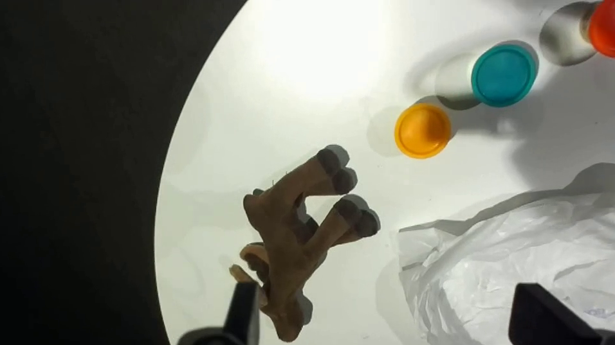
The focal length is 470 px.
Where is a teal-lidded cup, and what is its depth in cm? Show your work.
Position in the image: (503, 78)
Opposite edges: (504, 44), (504, 106)
Apparent size = 106 − 44 = 62 px
Actual size ≈ 5.1 cm
Depth = focal length × actual size ÷ apparent size = 470 × 5.1 ÷ 62 = 38.7 cm
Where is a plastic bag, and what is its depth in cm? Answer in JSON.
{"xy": [603, 239], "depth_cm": 48.5}
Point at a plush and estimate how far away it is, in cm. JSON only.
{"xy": [285, 257], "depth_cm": 52.7}
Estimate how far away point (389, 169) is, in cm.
51.4
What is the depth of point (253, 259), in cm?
58.0
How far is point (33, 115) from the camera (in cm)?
149.7
